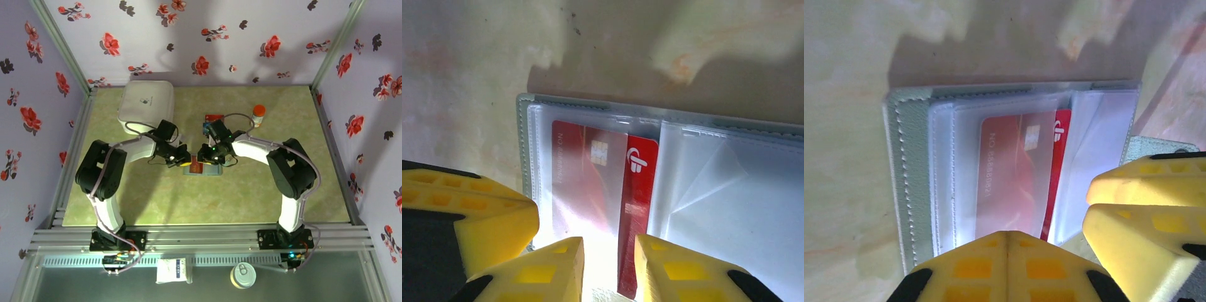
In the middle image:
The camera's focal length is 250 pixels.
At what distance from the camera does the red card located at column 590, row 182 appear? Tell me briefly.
I'd estimate 118mm.
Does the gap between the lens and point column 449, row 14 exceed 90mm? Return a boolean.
true
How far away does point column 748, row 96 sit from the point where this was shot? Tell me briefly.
Around 82mm.
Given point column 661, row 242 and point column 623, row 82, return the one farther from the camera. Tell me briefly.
Point column 623, row 82.
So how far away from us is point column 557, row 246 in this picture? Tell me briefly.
I'd say 81mm.
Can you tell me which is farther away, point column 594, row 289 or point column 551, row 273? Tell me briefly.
The farther one is point column 594, row 289.
